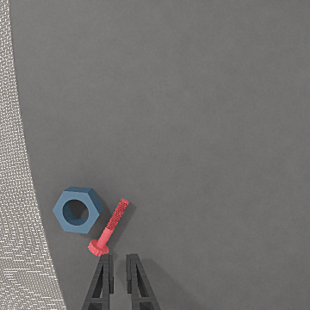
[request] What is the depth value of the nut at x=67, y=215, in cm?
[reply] About 12.7 centimetres.
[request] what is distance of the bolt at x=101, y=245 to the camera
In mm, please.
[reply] About 127 millimetres.
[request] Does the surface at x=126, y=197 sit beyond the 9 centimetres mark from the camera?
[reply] Yes.
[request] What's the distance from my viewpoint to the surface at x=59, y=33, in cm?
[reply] About 12.4 centimetres.
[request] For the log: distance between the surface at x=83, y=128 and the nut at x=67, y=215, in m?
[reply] About 0.042 metres.
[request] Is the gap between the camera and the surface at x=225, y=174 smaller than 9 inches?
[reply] Yes.
